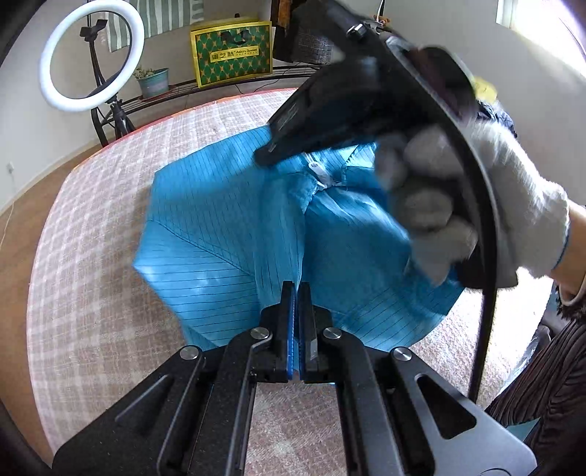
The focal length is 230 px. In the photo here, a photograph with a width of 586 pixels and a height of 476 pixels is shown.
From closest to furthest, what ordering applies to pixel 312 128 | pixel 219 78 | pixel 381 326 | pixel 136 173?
pixel 312 128
pixel 381 326
pixel 136 173
pixel 219 78

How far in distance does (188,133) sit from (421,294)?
0.387 metres

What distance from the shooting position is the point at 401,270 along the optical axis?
13.8 cm

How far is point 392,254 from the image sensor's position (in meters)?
0.142

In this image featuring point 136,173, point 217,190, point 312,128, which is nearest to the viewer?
point 312,128

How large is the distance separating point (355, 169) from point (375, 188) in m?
0.024

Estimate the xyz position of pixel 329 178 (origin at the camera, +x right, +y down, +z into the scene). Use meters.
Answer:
(0.029, -0.045, 0.186)

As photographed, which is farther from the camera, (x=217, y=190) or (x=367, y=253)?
(x=217, y=190)

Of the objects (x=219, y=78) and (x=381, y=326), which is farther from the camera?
(x=219, y=78)

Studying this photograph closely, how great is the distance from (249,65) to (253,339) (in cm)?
100.9

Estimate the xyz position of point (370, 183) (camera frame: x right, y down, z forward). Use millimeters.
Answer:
(63, -40, 176)

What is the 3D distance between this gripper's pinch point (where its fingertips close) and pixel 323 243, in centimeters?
3.8

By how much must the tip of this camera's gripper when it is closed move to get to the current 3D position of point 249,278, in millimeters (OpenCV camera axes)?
(-29, -5, 11)

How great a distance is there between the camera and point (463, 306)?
16.1 centimetres

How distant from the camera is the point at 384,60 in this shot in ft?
0.198

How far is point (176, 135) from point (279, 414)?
41.0 centimetres

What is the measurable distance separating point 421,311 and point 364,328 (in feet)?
0.139

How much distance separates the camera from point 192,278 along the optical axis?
0.129m

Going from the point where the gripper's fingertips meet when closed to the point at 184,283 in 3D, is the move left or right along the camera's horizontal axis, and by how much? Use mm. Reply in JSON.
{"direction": "left", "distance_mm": 68}

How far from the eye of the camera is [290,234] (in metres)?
0.138

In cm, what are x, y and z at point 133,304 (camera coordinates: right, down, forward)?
(-14.8, 6.8, 16.2)

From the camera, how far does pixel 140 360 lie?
133 mm

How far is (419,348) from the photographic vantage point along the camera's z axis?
143 millimetres

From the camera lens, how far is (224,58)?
0.671m

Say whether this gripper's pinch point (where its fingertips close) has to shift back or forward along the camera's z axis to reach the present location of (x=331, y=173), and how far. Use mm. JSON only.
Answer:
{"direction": "forward", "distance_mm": 57}

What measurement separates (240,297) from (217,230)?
54 mm

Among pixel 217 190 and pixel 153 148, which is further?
pixel 153 148
